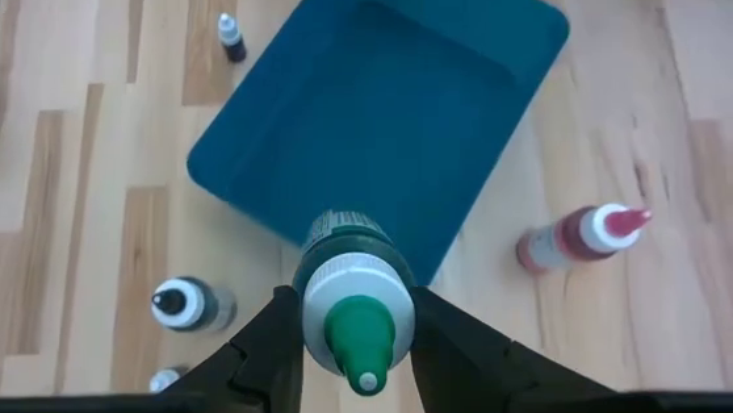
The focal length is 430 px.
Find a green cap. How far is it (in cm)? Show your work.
Position in the image: (357, 321)
Edges: (359, 296), (359, 393)
Apparent size = 393 - 296 = 97 px
Actual size ≈ 2.1 cm
Depth = focal length × actual size / apparent size = 430 × 2.1 / 97 = 9.3 cm
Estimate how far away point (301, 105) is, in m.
0.38
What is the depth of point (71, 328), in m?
0.34
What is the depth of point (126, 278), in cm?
34.8
